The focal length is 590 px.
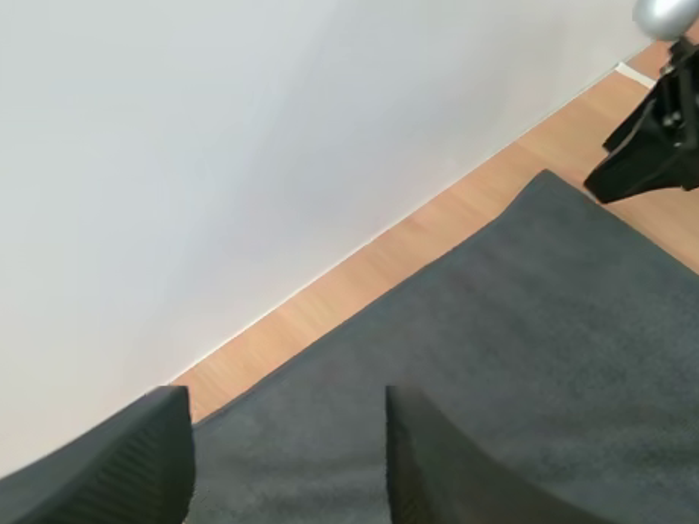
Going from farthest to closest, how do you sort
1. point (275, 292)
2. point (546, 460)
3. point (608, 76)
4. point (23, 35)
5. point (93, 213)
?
1. point (608, 76)
2. point (275, 292)
3. point (546, 460)
4. point (93, 213)
5. point (23, 35)

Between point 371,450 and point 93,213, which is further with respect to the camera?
point 371,450

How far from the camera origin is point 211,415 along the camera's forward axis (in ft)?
1.37

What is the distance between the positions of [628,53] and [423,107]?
27.5 centimetres

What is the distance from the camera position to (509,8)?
0.41 m

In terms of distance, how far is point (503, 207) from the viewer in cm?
49.2

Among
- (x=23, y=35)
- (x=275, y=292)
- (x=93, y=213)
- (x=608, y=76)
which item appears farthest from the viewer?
(x=608, y=76)

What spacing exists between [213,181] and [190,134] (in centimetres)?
3.8

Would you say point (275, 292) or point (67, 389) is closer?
point (67, 389)

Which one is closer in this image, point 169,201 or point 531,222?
point 169,201

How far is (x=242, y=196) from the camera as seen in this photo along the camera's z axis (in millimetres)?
367

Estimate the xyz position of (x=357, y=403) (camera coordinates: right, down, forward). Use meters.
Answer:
(0.006, 0.097, 0.407)

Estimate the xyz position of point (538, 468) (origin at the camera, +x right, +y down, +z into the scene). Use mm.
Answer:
(118, 129, 367)

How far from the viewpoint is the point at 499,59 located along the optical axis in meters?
0.44

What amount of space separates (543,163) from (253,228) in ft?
0.88

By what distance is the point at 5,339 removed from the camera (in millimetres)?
323

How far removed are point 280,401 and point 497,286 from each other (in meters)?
0.18

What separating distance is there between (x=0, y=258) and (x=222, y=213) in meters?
0.12

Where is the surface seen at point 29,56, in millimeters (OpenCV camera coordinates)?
(-130, -84, 239)

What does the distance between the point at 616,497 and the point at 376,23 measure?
317mm

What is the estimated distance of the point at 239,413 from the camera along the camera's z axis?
1.364ft

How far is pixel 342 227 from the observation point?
0.46 metres

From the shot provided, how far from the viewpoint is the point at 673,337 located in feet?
1.33
